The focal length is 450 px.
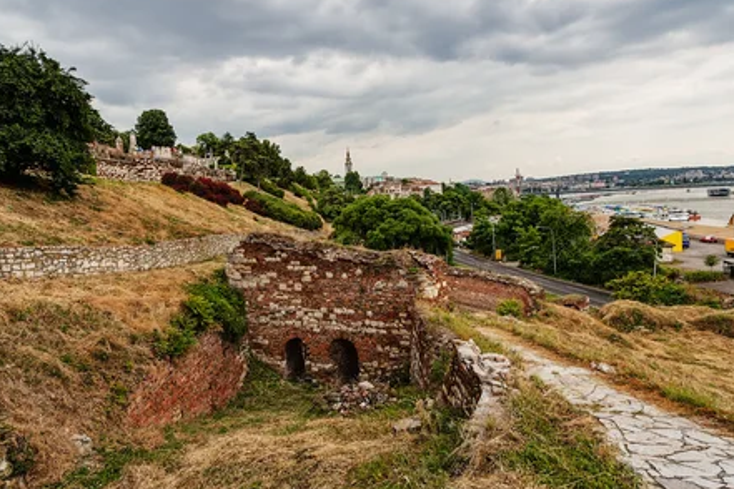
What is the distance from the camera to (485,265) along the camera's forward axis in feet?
192

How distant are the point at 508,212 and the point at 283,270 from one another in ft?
195

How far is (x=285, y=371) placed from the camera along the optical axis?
13293 mm

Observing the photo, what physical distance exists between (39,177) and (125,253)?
670 cm

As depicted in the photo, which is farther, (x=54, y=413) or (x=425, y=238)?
(x=425, y=238)

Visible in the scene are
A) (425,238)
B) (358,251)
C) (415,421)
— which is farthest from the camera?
(425,238)

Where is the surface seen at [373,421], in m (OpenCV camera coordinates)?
(0.12, 2.98, 7.82)

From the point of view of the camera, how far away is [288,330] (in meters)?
13.0

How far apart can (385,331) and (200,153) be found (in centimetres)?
6914

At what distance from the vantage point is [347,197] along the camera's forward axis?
243ft

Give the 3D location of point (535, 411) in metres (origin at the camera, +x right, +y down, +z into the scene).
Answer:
(2.07, 2.04, 5.66)

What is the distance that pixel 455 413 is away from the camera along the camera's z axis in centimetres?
685

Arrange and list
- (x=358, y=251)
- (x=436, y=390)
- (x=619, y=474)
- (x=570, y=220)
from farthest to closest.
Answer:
1. (x=570, y=220)
2. (x=358, y=251)
3. (x=436, y=390)
4. (x=619, y=474)

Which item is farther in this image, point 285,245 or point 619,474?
point 285,245

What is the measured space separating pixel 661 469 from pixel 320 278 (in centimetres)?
904

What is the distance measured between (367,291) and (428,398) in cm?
440

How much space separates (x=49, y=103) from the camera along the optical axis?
1646cm

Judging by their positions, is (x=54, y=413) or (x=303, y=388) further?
(x=303, y=388)

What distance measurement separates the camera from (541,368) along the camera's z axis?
821 cm

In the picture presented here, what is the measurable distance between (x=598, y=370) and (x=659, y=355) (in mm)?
5790

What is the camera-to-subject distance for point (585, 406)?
634 centimetres

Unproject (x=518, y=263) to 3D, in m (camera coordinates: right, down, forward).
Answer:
(19.71, 2.40, 58.65)

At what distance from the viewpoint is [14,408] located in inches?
267
